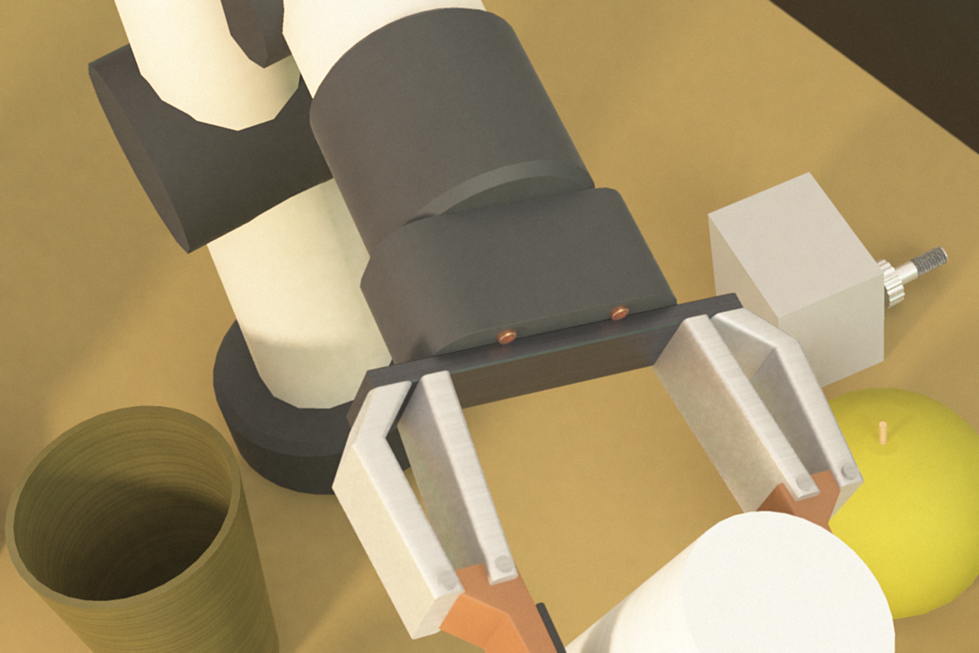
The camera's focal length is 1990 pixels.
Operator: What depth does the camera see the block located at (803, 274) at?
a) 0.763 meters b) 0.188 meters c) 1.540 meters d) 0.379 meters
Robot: a)
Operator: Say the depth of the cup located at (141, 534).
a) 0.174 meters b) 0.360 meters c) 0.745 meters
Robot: c)
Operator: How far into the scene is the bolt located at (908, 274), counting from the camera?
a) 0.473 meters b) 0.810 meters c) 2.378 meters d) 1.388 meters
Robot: b)
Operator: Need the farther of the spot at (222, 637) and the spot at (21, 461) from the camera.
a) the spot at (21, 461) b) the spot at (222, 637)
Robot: a)
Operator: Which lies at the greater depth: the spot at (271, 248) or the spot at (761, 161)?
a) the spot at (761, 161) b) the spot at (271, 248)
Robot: a)
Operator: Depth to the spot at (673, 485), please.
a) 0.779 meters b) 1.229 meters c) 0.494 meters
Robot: a)
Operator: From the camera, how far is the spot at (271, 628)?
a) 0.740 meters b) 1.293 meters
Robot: a)
